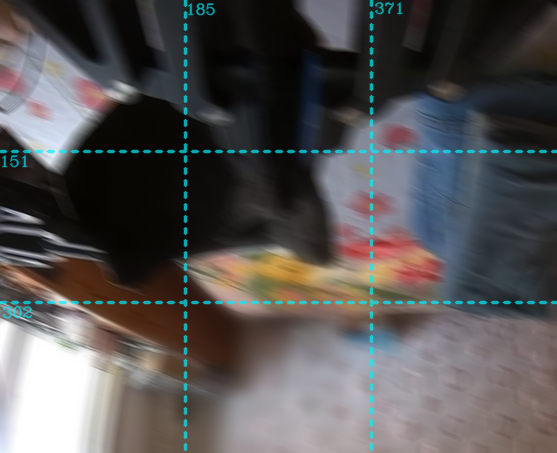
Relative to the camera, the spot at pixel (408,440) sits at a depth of 1.406 m.
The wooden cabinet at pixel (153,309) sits 1.602 m from the camera.
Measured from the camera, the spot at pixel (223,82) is 0.072 m away.
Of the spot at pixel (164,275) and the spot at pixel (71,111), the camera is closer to the spot at pixel (71,111).
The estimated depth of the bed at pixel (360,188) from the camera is 0.356 m.
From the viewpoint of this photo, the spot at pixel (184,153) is 0.174 m away.
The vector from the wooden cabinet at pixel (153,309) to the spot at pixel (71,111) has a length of 1.513 m.
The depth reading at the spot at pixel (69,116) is 0.299 m.
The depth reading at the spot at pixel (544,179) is 0.139 m.
